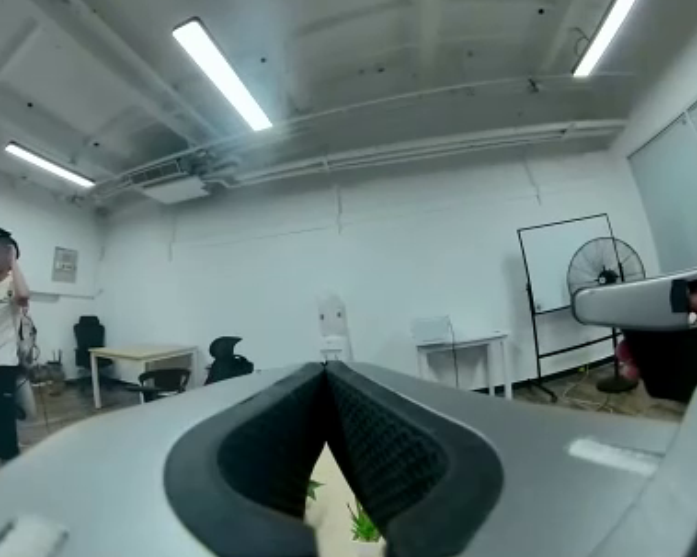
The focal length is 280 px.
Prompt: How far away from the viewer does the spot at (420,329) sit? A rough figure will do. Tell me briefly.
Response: 2.5m or so.

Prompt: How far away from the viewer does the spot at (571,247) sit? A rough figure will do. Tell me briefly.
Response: 2.7m or so.

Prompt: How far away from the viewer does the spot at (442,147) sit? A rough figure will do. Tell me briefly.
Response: 2.8m or so.

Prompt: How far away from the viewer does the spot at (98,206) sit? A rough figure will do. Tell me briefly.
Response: 3.7m or so.

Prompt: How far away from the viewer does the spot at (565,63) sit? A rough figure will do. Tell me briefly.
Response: 2.4m or so.

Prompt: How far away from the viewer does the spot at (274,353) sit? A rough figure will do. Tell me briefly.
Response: 3.3m or so.

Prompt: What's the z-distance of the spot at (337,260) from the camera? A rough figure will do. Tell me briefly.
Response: Around 3.3m.

